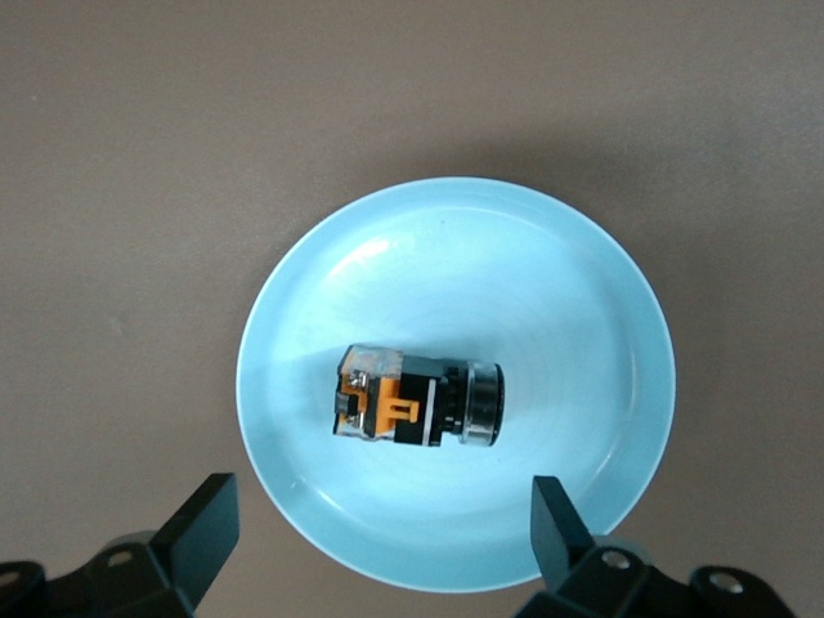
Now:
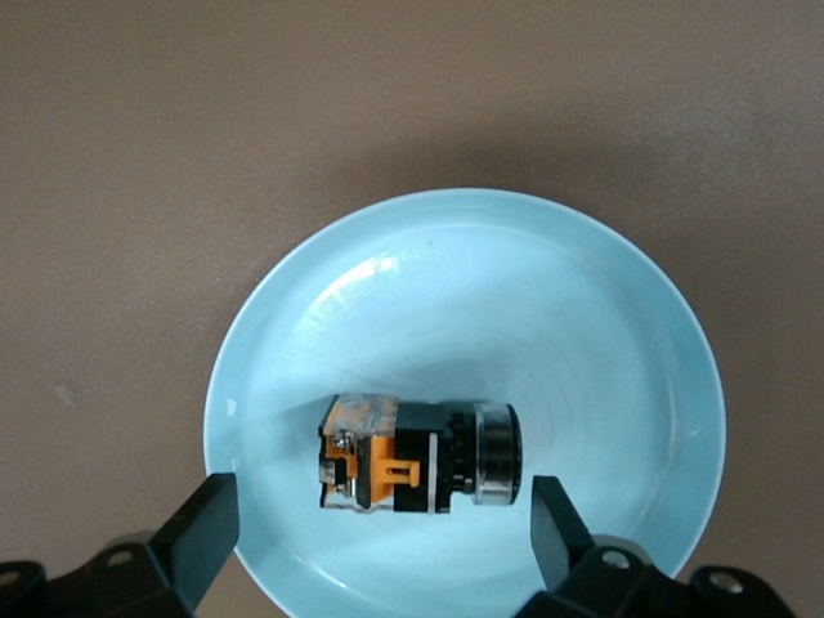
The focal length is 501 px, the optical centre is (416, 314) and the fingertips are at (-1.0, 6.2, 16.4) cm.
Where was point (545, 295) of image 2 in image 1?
[536, 276]
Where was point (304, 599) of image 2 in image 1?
[310, 518]
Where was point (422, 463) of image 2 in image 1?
[421, 403]
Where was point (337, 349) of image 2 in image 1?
[355, 306]
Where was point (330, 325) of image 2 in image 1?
[350, 284]
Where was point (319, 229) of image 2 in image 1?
[348, 203]
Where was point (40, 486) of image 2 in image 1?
[88, 402]
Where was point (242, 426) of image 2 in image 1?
[269, 365]
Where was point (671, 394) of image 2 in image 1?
[634, 370]
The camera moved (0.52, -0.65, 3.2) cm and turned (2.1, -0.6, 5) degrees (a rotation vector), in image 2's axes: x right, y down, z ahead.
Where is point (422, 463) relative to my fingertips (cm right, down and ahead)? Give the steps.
Same point in image 1: (421, 403)
Lens distortion: small
Without the rotation = (421, 403) rotated by (-2.1, 0.6, -5) degrees = (435, 421)
Shift in y = 421 - 463 = -42 px
Pixels from centre = 421 - 314 = 107 px
Depth = (focal length * move down - pixels from centre * move ahead) / shift = (501 * (-0.65) - 107 * 3.2) / (-42) = (-325.65 - 342.4) / (-42) = -668.05 / (-42) = 15.9 cm
Right of the camera = (x - centre x) * depth / focal length = (422 - 416) * 15.9 / 501 = 0.2 cm
Down from the camera = (y - centre y) * depth / focal length = (463 - 314) * 15.9 / 501 = 4.7 cm
Offset = (right, down, depth) - fingertips = (0.2, 4.7, 15.9) - (-1.0, 6.2, 16.4) = (1.2, -1.5, -0.5) cm
If I closed now, would that point be between the fingertips? maybe
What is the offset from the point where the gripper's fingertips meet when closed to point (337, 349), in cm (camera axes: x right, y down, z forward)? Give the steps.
Same point in image 1: (355, 306)
Lens distortion: small
Without the rotation = (355, 306) rotated by (-2.1, 0.6, -5) degrees = (361, 329)
Shift in x = 361 - 337 = 24 px
Pixels from centre = 361 - 416 = -55 px
Depth = (focal length * move right - pixels from centre * move ahead) / shift = (501 * 0.52 - (-55) * 3.2) / 24 = (260.52 - (-176)) / 24 = 436.52 / 24 = 18.2 cm
Right of the camera = (x - centre x) * depth / focal length = (337 - 416) * 18.2 / 501 = -2.9 cm
Down from the camera = (y - centre y) * depth / focal length = (349 - 314) * 18.2 / 501 = 1.3 cm
Offset = (right, down, depth) - fingertips = (-2.9, 1.3, 18.2) - (-1.0, 6.2, 16.4) = (-1.9, -4.9, 1.8) cm
If I closed now, would that point be between the fingertips? no
